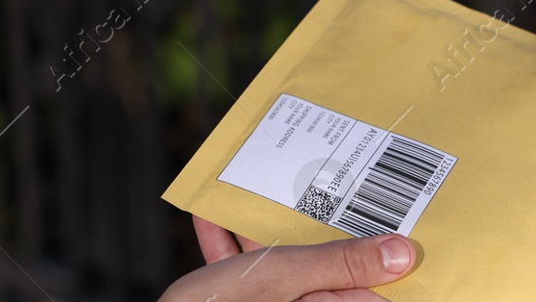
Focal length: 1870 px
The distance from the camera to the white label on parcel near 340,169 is 826 mm.
